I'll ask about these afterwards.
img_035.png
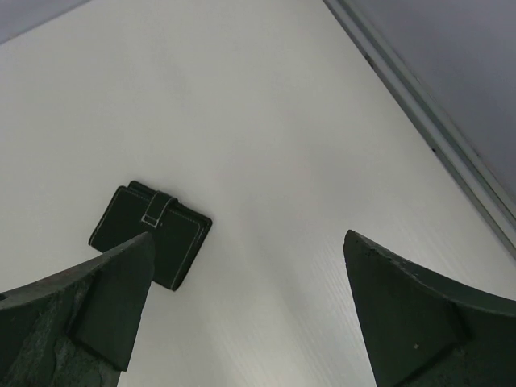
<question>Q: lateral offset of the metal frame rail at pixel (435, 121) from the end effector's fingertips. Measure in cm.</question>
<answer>19.5 to the right</answer>
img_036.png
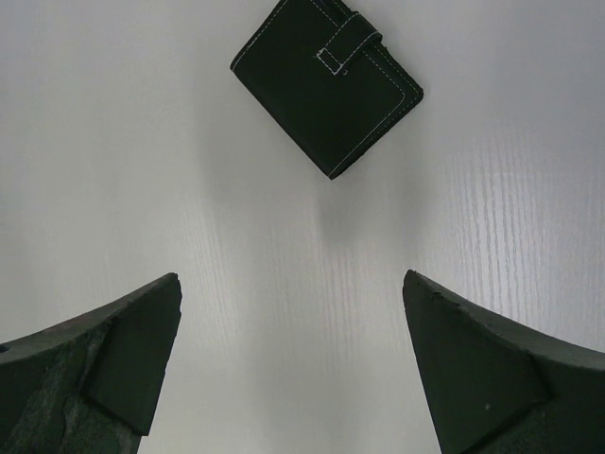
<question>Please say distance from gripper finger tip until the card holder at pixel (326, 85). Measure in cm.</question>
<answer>14.3</answer>
